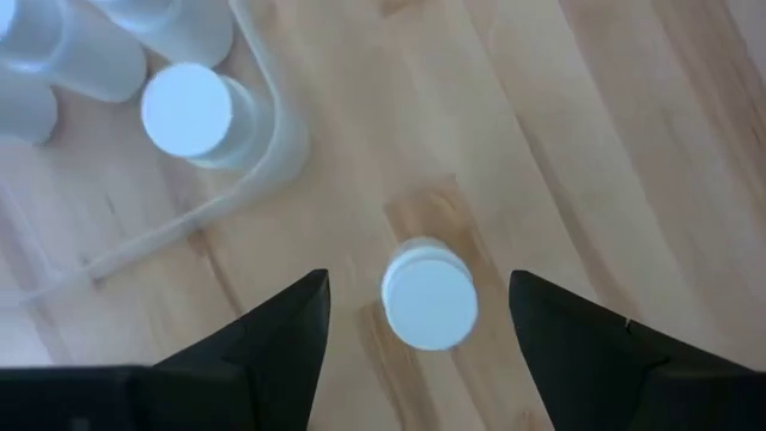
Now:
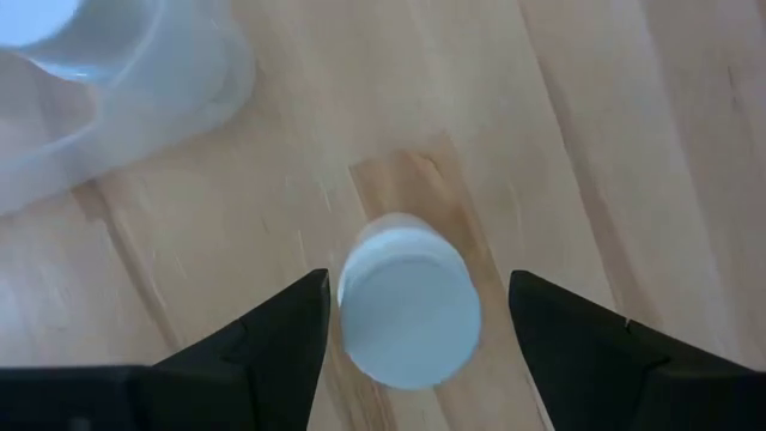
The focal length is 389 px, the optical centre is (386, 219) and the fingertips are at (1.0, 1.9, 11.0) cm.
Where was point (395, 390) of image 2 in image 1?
[423, 352]
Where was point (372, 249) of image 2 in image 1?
[404, 262]
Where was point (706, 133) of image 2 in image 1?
[653, 160]
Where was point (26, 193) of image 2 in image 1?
[155, 242]
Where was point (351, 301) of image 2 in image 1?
[390, 302]
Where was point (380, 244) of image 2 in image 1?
[408, 258]
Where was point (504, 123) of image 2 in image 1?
[494, 164]
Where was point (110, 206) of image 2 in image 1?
[212, 247]
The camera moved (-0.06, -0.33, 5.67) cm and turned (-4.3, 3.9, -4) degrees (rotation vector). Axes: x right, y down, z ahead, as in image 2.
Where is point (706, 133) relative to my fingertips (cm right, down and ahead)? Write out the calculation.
Same point in image 1: (653, 160)
Lens distortion: small
With the camera's turn undone = (653, 160) rotated by (4.3, -3.9, 4) degrees = (623, 150)
Parallax in x = 623 - 706 = -83 px
Pixels from centre = 623 - 386 = 237 px
Depth = (focal length · move right - pixels from centre · move ahead) / parallax = (389 · (-0.06) - 237 · 5.67) / (-83) = (-23.34 - 1343.79) / (-83) = -1367.13 / (-83) = 16.5 cm
Right of the camera ≈ 13.8 cm
Down from the camera ≈ -3.7 cm
Offset = (right, down, depth) - fingertips = (13.8, -3.7, 16.5) - (1.0, 1.9, 11.0) = (12.8, -5.6, 5.5) cm
Between the fingers? no
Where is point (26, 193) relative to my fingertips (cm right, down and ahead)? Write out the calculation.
Same point in image 1: (155, 242)
Lens distortion: small
With the camera's turn undone = (155, 242) rotated by (4.3, -3.9, 4) degrees = (118, 195)
Parallax in x = 118 - 26 = 92 px
Pixels from centre = 118 - 386 = -268 px
Depth = (focal length · move right - pixels from centre · move ahead) / parallax = (389 · (-0.06) - (-268) · 5.67) / 92 = (-23.34 - (-1519.56)) / 92 = 1496.22 / 92 = 16.3 cm
Right of the camera ≈ -15.3 cm
Down from the camera ≈ -1.1 cm
Offset = (right, down, depth) - fingertips = (-15.3, -1.1, 16.3) - (1.0, 1.9, 11.0) = (-16.3, -3.0, 5.3) cm
Between the fingers? no
